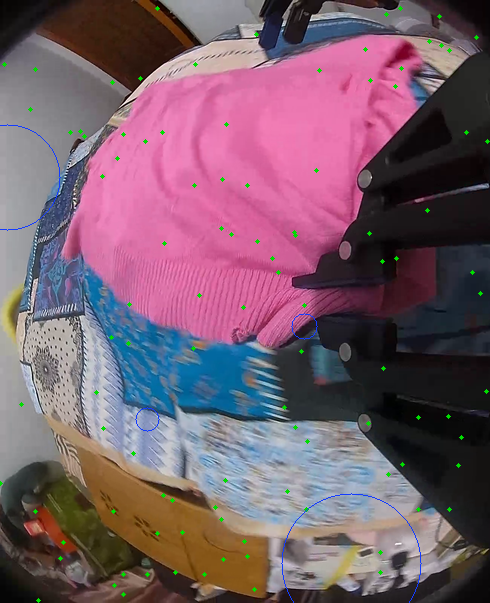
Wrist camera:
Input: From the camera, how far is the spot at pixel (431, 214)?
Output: Roughly 4.0 cm.
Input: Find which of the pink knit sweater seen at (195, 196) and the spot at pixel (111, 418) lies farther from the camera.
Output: The spot at pixel (111, 418).
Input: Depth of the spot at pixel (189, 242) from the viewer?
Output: Roughly 14.1 cm.
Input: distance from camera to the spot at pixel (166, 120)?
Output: Roughly 16.9 cm.
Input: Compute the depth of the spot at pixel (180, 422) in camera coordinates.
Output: Roughly 20.2 cm.
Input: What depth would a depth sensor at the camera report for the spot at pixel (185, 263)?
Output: Roughly 14.2 cm.
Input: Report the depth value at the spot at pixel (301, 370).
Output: Roughly 13.5 cm.
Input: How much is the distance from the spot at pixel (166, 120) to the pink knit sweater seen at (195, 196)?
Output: Roughly 12.5 cm.
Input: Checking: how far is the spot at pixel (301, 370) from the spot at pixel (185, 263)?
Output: Roughly 9.9 cm.
